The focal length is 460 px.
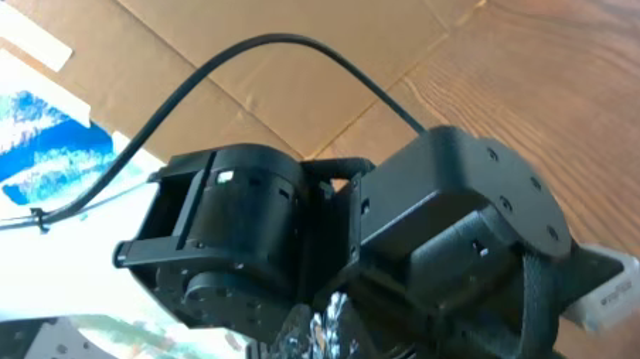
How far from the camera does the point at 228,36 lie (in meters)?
0.821

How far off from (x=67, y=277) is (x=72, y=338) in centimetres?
22.4

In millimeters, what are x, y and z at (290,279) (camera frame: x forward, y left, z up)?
(184, 12, -40)

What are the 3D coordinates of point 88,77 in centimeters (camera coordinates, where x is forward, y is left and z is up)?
(82.6, 42.4, 18.8)

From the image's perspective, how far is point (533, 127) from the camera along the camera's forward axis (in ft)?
1.938

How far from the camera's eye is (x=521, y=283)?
177mm

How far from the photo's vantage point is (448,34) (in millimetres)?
877

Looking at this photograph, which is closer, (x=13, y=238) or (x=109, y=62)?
(x=13, y=238)

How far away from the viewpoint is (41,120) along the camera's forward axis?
86.7cm

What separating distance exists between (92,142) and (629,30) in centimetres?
91.1

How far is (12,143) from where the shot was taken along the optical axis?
879 millimetres

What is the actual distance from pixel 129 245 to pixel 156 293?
23 mm

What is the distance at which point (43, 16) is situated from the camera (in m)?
0.758

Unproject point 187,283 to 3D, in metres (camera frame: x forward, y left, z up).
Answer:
(0.177, 0.051, -0.040)

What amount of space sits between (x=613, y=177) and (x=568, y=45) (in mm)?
245

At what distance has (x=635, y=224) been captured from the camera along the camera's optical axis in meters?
0.433

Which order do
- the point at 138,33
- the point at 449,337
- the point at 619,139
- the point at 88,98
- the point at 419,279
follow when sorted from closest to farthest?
1. the point at 419,279
2. the point at 449,337
3. the point at 619,139
4. the point at 138,33
5. the point at 88,98

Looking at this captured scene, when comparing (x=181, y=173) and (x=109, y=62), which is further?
(x=109, y=62)

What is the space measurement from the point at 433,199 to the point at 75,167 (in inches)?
36.99

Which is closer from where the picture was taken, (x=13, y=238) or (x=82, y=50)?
(x=13, y=238)

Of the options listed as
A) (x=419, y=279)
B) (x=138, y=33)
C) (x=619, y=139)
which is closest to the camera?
(x=419, y=279)

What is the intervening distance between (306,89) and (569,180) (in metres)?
0.532

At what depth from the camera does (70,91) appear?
2.739 ft
